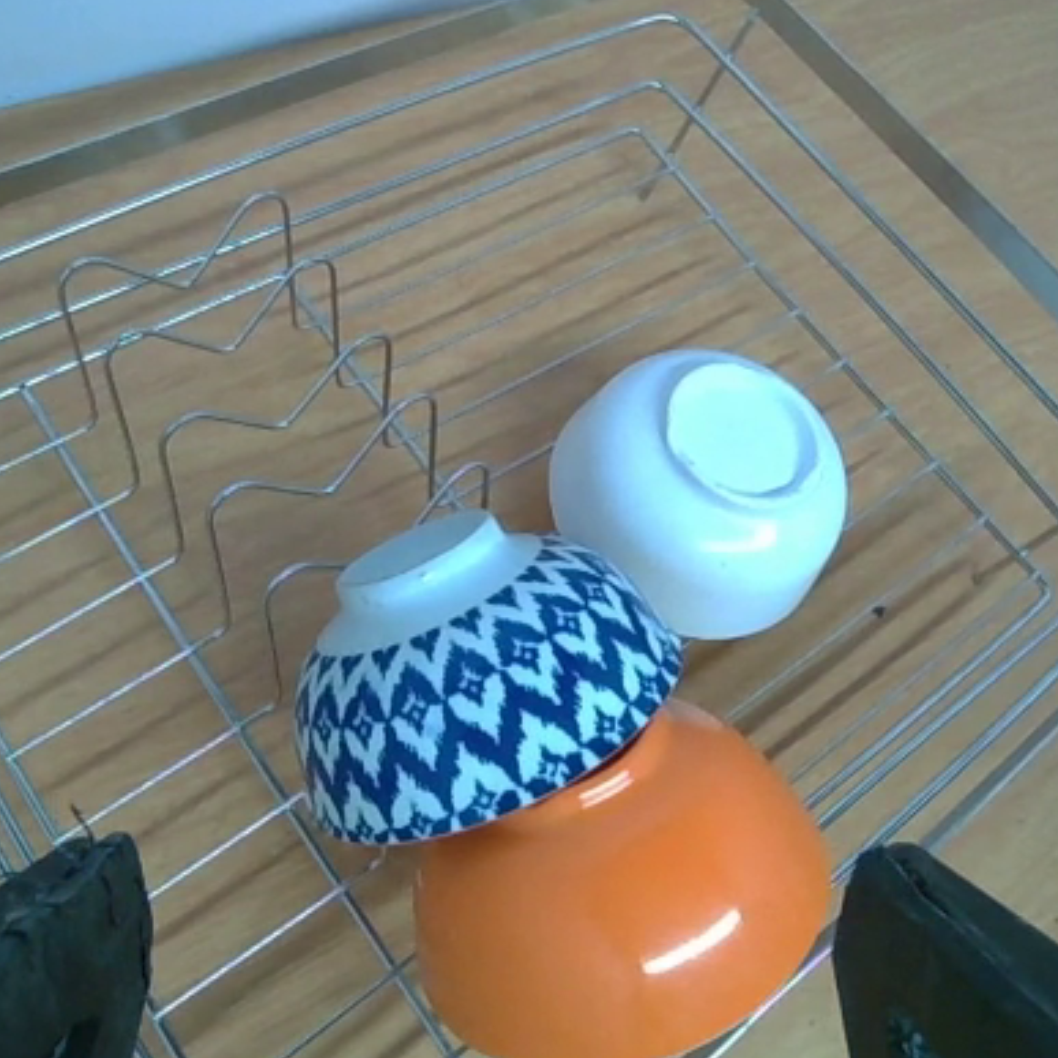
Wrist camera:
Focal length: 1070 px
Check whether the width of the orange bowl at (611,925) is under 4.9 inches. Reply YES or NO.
YES.
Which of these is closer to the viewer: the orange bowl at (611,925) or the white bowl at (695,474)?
The orange bowl.
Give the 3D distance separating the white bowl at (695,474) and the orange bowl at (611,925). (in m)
Approx. 0.159 meters.
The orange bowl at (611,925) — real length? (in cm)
Approx. 10.9 centimeters.
